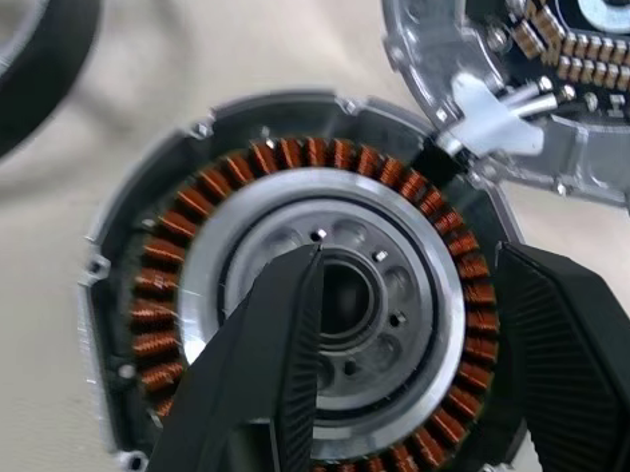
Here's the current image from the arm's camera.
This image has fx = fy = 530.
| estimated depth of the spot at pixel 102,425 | 9.0 cm |
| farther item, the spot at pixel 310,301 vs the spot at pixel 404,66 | the spot at pixel 404,66 |
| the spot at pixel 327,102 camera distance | 12.0 cm |
